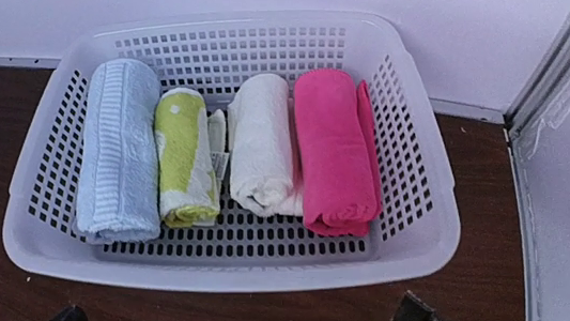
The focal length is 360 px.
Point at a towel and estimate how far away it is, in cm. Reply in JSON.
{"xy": [118, 182], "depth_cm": 28.6}
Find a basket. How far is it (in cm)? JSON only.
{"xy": [208, 54], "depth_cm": 38.1}
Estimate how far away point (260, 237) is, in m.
0.34
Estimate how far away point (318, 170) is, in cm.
30.0
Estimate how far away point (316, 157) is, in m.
0.31
